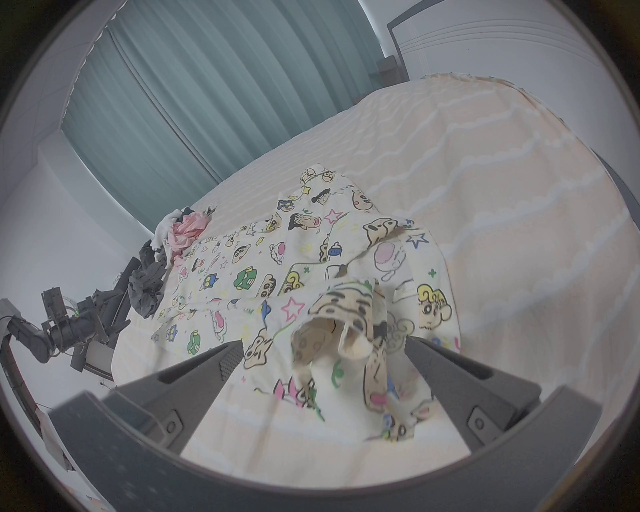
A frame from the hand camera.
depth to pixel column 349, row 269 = 0.19 metres
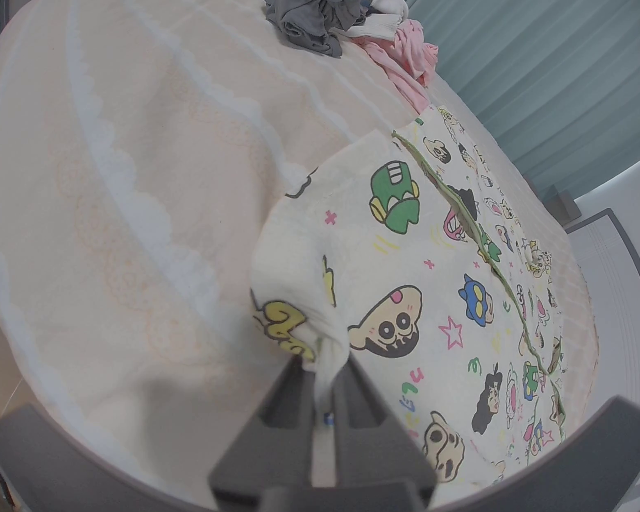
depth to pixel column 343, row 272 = 0.10 metres
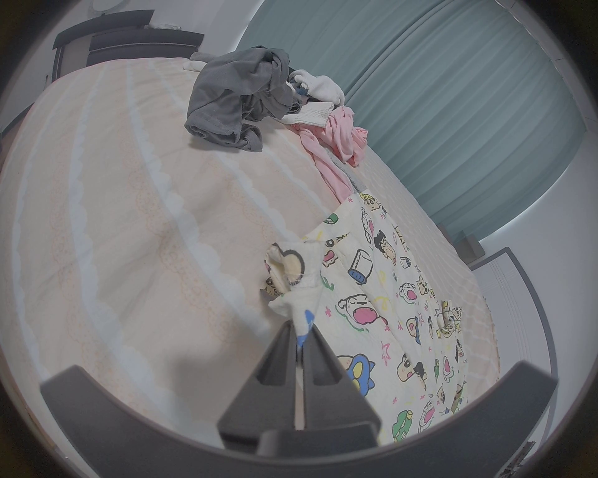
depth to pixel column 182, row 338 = 0.07 metres
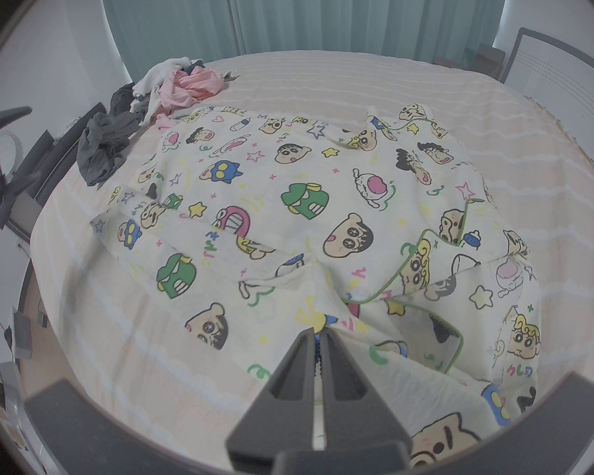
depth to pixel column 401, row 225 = 0.15 metres
